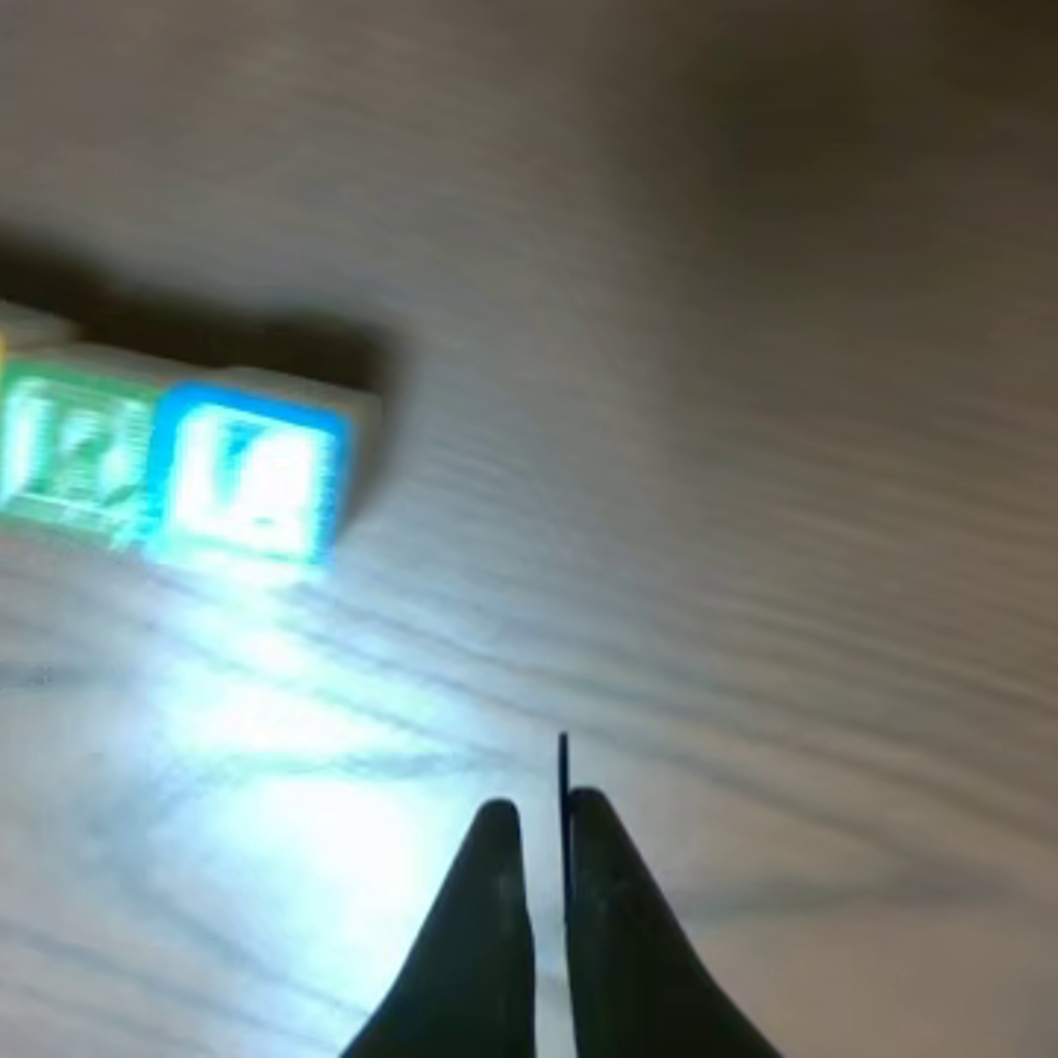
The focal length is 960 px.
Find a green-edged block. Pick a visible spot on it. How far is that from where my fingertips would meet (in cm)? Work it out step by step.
Where the fingertips would meet: at (512, 875), depth ≈ 9.5 cm
Green-edged block: at (69, 415), depth ≈ 15.8 cm
Forward = object depth - fingertip depth = 15.8 - 9.5 = 6.3 cm
Right of the fingertips ≈ -7.4 cm
Down from the fingertips ≈ -5.3 cm
Distance = sqrt(forward^2 + right^2 + down^2) = sqrt(6.3^2 + (-7.4)^2 + (-5.3)^2) = 11.1 cm
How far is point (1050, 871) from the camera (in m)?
0.206
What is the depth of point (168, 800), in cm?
20.8
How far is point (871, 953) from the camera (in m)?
0.212
